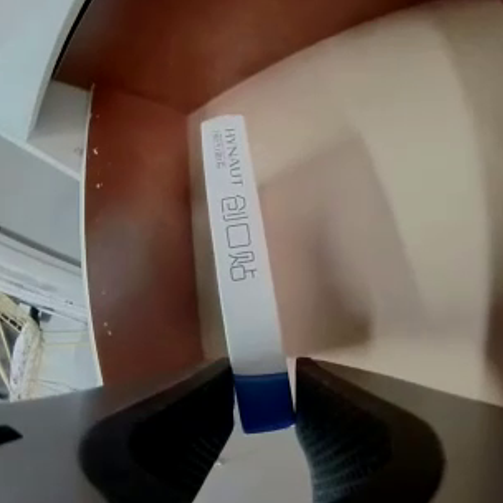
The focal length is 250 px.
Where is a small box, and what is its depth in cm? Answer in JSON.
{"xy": [240, 260], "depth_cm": 9.8}
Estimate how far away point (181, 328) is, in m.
0.207
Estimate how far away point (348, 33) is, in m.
0.132
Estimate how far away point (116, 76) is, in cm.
15.7
